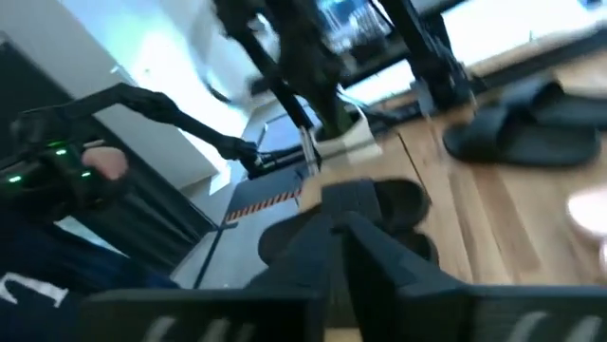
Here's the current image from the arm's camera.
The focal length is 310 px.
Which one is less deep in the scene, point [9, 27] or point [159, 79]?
Point [9, 27] is closest.
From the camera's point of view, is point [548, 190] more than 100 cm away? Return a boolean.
false
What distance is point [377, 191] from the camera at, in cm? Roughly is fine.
Its depth is about 42 cm.
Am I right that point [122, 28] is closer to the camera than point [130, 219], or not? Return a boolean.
false
